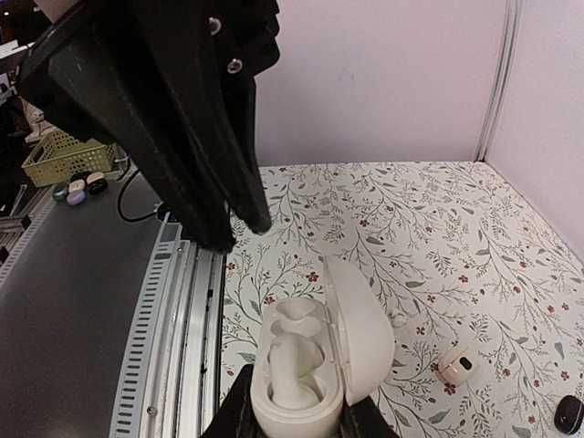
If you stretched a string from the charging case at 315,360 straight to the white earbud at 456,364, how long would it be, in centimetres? roughly 33.4 cm
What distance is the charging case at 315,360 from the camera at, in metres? Maybe 0.078 m.
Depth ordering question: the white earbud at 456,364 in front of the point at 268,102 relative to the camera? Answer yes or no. Yes.
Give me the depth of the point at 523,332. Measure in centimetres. Approximately 35.6 cm.
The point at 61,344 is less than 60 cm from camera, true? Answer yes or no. Yes.
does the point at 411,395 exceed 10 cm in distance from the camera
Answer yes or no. Yes.
